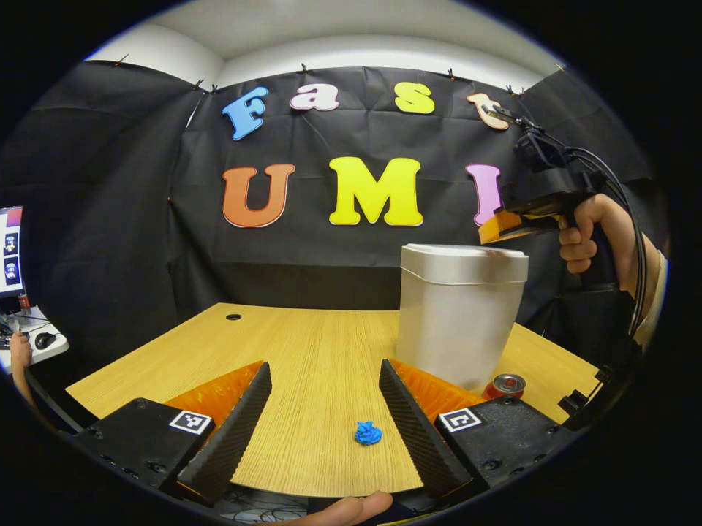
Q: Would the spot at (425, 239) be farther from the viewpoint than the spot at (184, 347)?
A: yes
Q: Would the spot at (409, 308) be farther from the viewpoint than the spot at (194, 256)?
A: no
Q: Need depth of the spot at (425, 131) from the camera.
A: ~80.8 cm
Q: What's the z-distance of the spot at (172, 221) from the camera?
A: ~71.8 cm
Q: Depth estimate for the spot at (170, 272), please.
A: ~73.2 cm
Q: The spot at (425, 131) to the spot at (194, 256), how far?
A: ~111.1 cm
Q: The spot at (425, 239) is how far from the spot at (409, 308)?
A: ~49.7 cm
